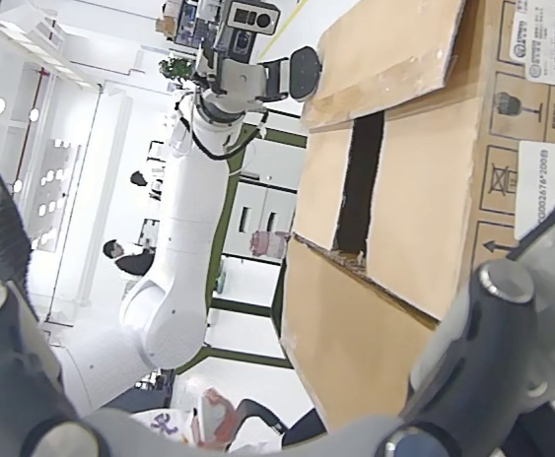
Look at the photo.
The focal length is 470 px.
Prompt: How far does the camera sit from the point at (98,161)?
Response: About 271.9 inches.

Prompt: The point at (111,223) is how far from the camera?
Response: It's 272.8 inches away.

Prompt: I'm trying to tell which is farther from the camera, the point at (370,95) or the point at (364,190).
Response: The point at (364,190), it's more distant.

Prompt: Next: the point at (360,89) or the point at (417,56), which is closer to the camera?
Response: The point at (417,56) is nearer the lens.

